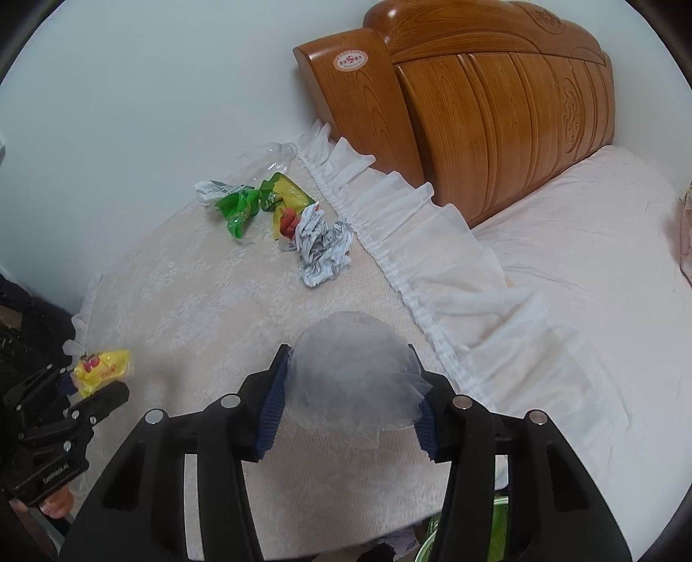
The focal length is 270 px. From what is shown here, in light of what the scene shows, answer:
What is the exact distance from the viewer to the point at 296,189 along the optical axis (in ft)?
1.081

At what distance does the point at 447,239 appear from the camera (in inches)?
9.25

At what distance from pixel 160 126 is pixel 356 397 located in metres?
0.528

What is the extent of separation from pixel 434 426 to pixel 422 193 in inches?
9.44

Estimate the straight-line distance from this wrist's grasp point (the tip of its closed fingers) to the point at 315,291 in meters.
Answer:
0.135

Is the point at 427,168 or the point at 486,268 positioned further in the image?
the point at 427,168

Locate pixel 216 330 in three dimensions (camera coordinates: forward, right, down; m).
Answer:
(0.266, -0.141, 0.051)

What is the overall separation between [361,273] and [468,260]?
0.100 meters

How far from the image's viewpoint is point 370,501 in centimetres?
14.1

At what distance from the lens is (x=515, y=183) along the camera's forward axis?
22.12 inches

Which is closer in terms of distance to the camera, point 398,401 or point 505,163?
point 398,401

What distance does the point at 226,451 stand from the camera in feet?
0.177

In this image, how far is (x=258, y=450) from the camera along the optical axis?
2.47 inches

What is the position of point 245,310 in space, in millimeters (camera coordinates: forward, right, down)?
(269, -106, 27)

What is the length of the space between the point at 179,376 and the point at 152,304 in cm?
15.3

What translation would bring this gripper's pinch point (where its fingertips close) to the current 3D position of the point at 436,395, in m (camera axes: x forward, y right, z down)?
(-0.046, 0.031, 0.002)

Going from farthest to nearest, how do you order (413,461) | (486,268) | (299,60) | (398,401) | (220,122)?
(220,122) > (299,60) > (486,268) > (413,461) > (398,401)

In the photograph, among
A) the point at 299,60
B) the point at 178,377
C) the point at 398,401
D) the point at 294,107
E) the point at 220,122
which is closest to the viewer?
the point at 398,401

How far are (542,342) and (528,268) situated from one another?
0.466 m

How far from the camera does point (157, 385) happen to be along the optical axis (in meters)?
0.247

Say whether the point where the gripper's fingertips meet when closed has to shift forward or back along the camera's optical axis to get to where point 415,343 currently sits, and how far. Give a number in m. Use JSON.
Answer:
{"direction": "forward", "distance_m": 0.070}

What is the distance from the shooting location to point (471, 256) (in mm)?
217

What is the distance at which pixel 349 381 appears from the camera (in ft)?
0.314

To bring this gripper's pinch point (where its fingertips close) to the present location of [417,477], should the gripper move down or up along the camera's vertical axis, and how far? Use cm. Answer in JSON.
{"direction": "down", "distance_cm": 9.6}

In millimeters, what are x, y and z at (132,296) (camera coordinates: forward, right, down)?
(360, -373, 20)

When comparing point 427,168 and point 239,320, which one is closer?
point 239,320

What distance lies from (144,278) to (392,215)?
421 millimetres
